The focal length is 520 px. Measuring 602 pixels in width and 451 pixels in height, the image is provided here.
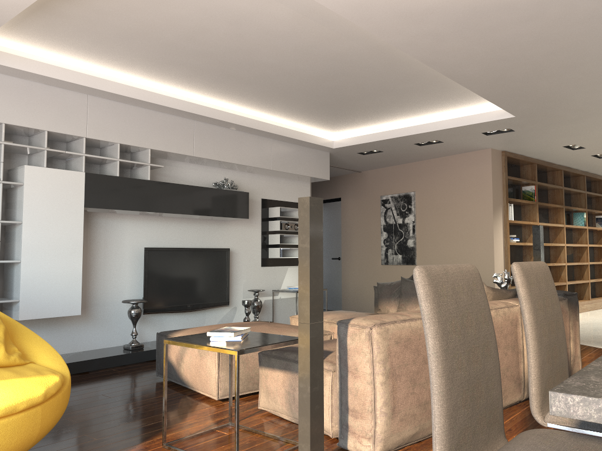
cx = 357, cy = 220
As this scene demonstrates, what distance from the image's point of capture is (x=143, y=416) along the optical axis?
3.25m

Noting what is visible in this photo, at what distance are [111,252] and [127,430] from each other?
105 inches

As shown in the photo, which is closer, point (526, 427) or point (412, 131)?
point (526, 427)

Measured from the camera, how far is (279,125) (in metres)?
6.54

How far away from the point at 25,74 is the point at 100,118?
2.36 ft

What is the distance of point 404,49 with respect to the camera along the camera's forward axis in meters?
3.78

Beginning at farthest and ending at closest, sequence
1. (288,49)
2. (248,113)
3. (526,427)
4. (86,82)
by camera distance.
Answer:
(248,113) → (86,82) → (288,49) → (526,427)

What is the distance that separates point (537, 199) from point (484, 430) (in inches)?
279

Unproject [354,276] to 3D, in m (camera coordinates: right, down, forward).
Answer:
(-0.07, 0.99, 9.19)

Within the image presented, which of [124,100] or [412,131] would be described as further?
[412,131]

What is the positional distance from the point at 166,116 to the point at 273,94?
1140 millimetres

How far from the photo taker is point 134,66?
4577 millimetres

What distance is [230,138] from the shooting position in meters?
6.03

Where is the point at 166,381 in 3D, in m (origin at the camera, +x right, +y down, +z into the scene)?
(-1.01, 0.85, 2.74)

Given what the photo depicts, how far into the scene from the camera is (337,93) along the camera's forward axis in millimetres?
5359

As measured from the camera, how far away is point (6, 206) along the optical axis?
4.49m

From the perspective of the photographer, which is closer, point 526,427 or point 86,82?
point 526,427

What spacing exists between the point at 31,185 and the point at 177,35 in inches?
71.0

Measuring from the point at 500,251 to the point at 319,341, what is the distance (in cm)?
534

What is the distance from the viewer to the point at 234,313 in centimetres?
642

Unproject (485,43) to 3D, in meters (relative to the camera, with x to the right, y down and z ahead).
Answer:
(0.91, -1.26, 3.68)

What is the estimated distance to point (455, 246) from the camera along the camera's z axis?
7.62 m

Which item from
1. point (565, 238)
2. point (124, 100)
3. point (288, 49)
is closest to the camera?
point (288, 49)
